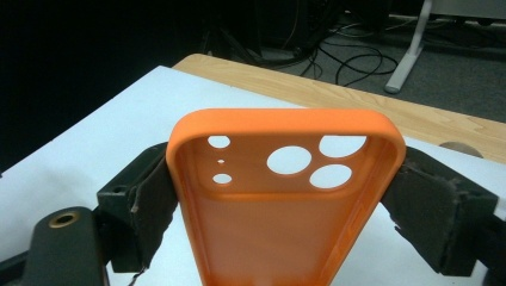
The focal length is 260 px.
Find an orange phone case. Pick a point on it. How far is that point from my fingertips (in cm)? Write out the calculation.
Where the fingertips would meet: pixel (272, 157), depth ≈ 11.2 cm
Orange phone case: pixel (275, 221), depth ≈ 10.4 cm
Ahead = object depth − fingertip depth = 10.4 − 11.2 = -0.8 cm
Right of the fingertips ≈ 0.0 cm
Down from the fingertips ≈ 2.5 cm
Total distance = √(ahead² + right² + down²) = √((-0.8)² + 0.0² + 2.5²) = 2.6 cm
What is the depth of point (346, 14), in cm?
200.9
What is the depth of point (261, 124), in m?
0.071
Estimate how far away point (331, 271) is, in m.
0.134
